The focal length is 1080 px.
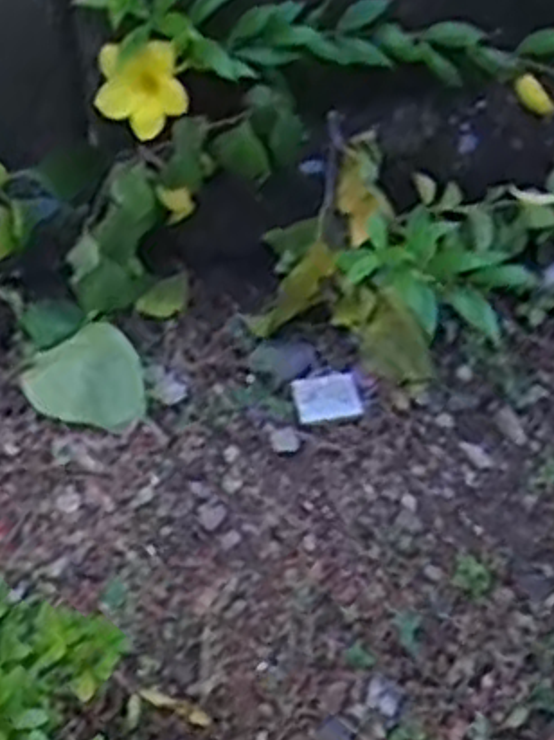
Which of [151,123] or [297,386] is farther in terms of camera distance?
[297,386]

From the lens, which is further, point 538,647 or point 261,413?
point 261,413

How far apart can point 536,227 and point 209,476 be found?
0.312 m

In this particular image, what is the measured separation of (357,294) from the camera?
0.851 m

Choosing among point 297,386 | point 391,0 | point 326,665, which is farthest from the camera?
point 297,386

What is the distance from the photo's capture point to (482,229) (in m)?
0.818

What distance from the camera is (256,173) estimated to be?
774 mm

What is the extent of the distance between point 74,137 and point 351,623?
40.1 cm

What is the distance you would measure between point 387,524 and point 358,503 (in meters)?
0.026

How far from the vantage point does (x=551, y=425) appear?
805 millimetres

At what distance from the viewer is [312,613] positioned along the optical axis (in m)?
0.690

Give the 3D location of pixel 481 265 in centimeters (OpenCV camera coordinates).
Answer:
(13.3, -6.8, 69.7)

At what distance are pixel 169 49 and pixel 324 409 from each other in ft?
0.908

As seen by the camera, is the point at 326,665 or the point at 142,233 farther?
the point at 142,233

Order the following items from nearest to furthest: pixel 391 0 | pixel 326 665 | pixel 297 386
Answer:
pixel 326 665, pixel 391 0, pixel 297 386

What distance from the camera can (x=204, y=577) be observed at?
2.327 ft

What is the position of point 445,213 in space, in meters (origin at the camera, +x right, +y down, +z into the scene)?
(0.129, -0.120, 0.824)

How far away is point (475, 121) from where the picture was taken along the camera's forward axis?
32.60 inches

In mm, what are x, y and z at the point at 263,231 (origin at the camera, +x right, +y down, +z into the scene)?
(-10, -108, 850)

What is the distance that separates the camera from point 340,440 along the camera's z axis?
78.4 centimetres

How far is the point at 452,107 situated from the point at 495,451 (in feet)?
0.868

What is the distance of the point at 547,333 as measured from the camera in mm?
866

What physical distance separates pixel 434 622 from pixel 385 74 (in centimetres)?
37.9
